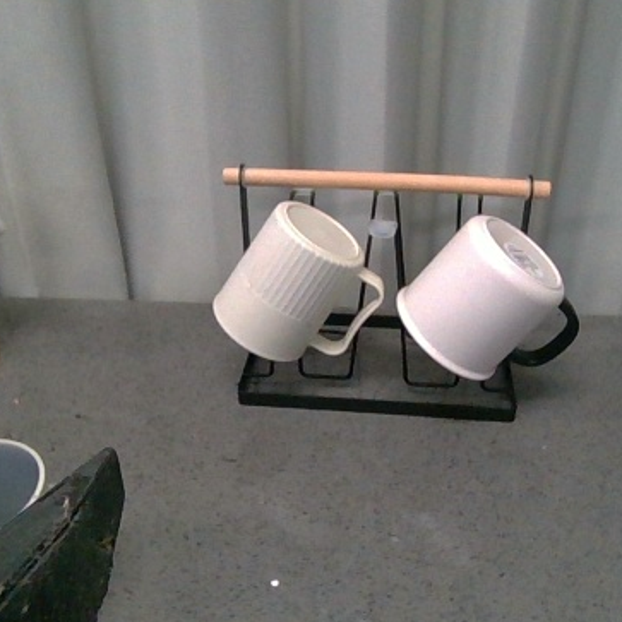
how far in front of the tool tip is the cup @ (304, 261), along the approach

35.0 cm

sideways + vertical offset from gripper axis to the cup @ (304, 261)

Left by 3.0 cm / down by 13.5 cm

